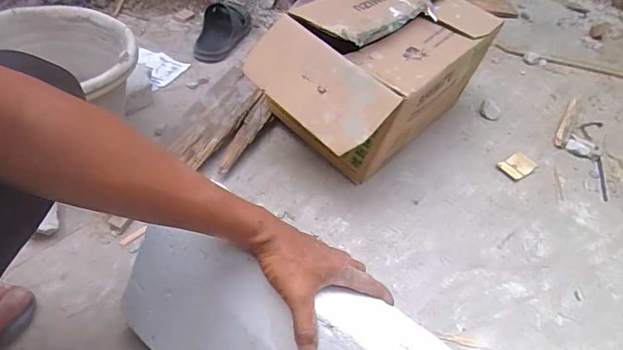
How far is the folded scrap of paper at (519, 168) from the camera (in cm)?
95.2
